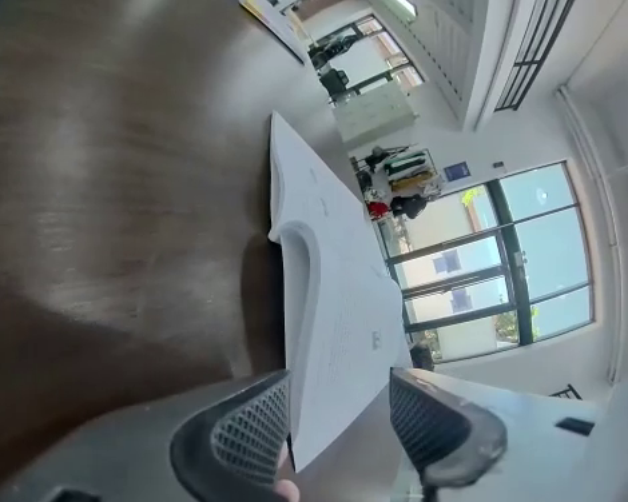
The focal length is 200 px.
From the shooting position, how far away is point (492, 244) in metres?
3.031

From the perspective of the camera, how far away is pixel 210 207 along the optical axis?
4.94 inches

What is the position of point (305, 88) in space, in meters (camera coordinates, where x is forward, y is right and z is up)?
(0.399, -0.028, 0.367)

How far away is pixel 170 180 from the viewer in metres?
0.106

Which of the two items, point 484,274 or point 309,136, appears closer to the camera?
point 309,136

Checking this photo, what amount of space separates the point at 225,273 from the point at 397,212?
3.752 m

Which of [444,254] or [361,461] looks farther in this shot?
[444,254]

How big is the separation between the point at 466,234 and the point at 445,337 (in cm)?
220.7

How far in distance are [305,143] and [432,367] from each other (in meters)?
4.530

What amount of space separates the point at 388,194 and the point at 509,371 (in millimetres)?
4542

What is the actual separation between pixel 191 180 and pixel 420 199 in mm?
3696

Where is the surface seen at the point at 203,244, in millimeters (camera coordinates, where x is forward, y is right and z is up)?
(114, -65, 4)

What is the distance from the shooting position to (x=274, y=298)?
146 mm

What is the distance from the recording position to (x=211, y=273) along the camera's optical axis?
0.112 metres

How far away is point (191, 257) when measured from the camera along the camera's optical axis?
0.105 meters

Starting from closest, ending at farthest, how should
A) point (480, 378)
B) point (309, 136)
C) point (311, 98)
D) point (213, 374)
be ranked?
point (213, 374)
point (309, 136)
point (311, 98)
point (480, 378)

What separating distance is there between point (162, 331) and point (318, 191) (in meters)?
0.224

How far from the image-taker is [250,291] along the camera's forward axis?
0.131 metres

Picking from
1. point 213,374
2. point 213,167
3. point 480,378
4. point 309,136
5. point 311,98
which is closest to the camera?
point 213,374

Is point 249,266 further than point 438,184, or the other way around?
point 438,184

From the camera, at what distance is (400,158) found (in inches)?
125.72

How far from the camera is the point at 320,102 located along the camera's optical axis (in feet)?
1.532

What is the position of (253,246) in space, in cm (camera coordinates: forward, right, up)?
(14.7, -4.4, 0.4)
